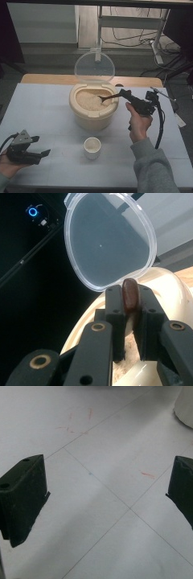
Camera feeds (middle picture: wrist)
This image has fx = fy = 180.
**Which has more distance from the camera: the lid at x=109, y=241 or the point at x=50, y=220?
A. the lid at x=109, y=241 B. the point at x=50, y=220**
B. the point at x=50, y=220

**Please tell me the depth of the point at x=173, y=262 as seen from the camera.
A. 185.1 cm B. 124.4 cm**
A. 185.1 cm

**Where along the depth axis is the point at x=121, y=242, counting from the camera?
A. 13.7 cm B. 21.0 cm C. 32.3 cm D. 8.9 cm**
B. 21.0 cm

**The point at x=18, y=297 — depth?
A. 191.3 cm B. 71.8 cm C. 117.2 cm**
C. 117.2 cm

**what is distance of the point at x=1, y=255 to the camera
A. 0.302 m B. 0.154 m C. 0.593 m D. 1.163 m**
D. 1.163 m

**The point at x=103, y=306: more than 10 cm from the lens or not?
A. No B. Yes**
B. Yes

